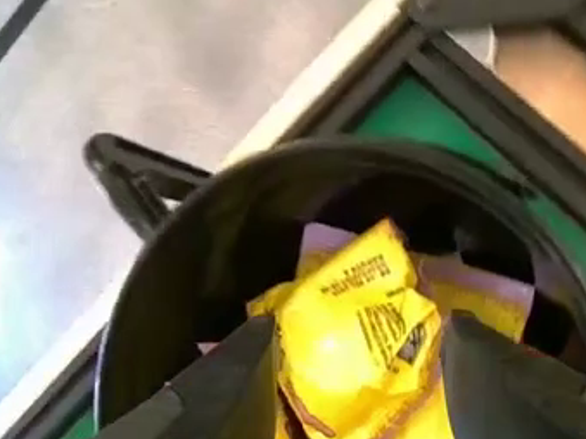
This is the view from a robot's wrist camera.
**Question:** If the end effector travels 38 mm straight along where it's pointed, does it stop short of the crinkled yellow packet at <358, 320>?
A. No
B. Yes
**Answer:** B

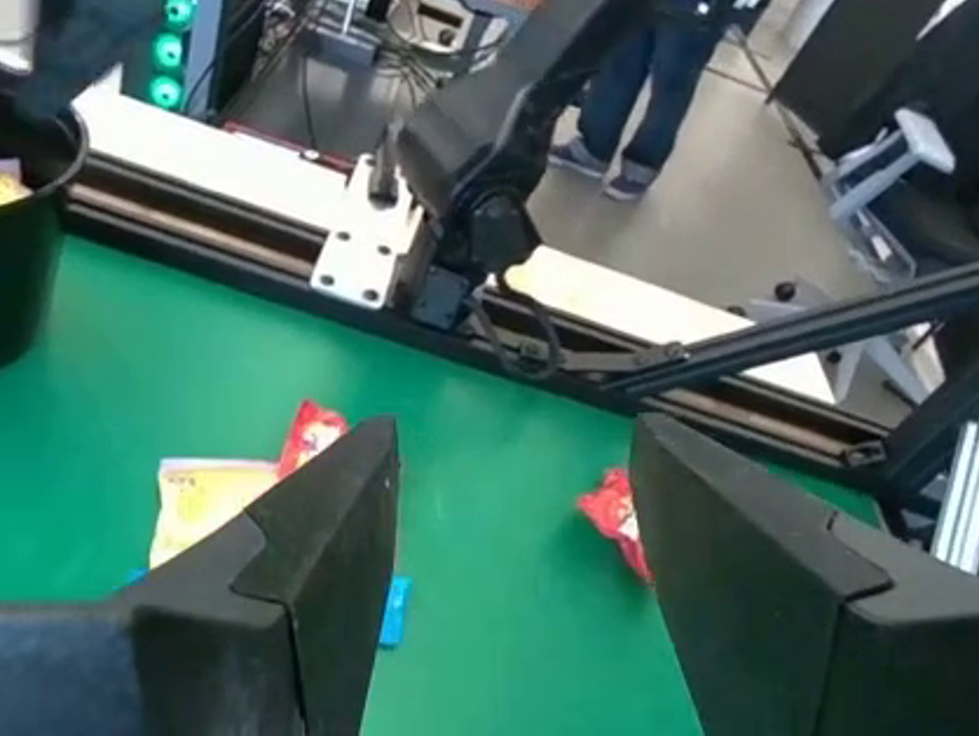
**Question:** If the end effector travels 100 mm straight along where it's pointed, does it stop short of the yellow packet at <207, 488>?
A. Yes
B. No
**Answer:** A

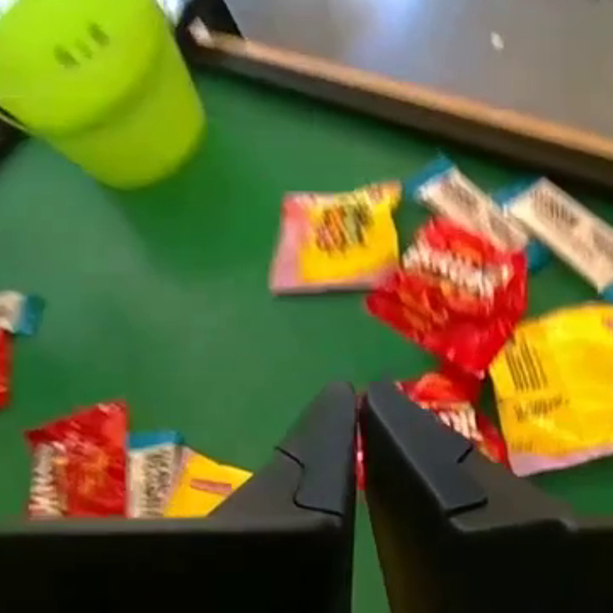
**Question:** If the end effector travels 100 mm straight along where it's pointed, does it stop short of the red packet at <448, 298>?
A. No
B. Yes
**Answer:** B

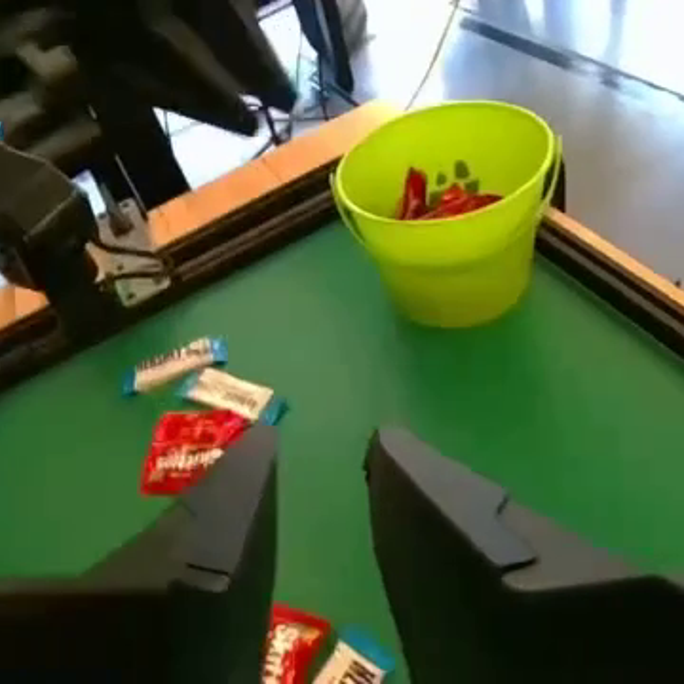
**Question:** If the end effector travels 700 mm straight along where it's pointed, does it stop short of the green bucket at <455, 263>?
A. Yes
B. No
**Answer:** B

